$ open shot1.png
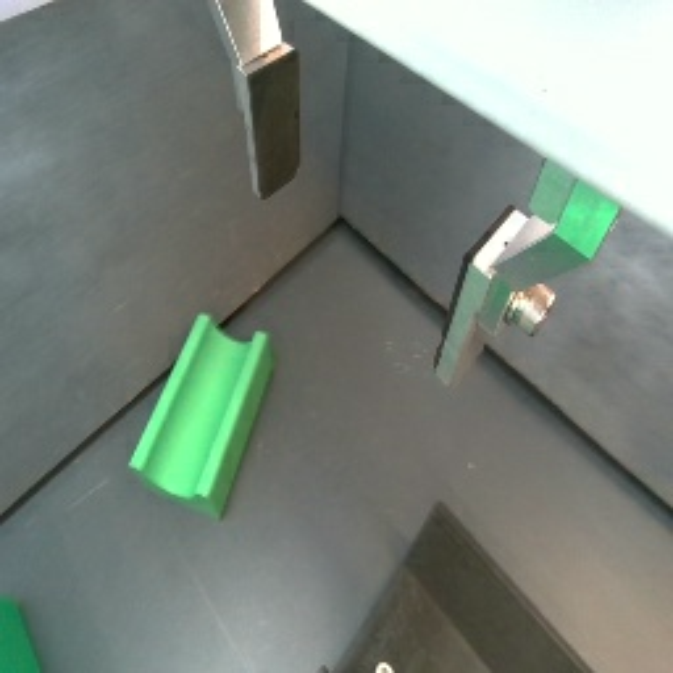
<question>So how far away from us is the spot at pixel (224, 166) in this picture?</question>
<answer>Around 13.7 inches</answer>
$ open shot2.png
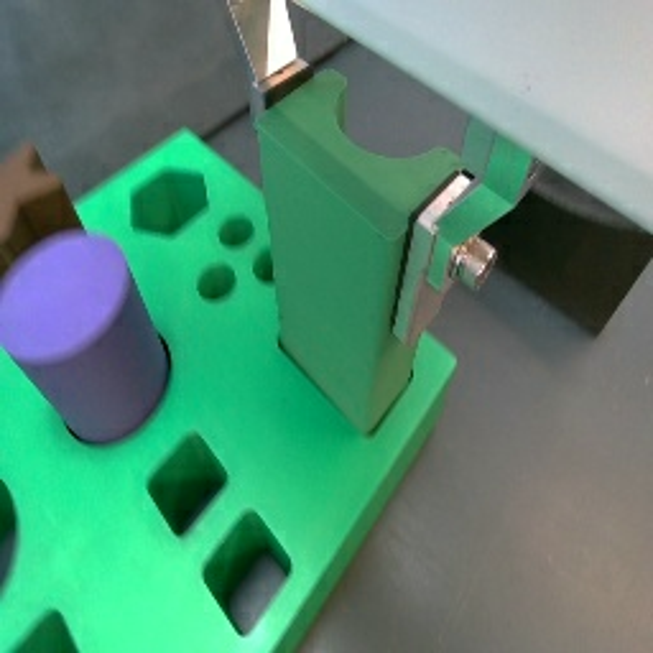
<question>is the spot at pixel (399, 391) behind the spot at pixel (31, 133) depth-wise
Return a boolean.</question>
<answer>False</answer>
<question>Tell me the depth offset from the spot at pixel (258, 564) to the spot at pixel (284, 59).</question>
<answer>Around -2.6 inches</answer>
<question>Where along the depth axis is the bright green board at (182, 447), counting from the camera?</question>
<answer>Around 7.2 inches</answer>
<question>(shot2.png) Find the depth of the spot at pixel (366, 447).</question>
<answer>Around 7.0 inches</answer>
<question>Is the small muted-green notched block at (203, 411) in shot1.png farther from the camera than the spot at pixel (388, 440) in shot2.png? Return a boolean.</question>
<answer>True</answer>
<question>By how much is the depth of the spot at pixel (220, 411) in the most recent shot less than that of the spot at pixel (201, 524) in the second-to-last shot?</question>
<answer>3.8 inches</answer>
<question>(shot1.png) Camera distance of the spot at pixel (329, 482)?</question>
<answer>Around 11.7 inches</answer>
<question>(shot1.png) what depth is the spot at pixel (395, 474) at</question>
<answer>Around 11.8 inches</answer>
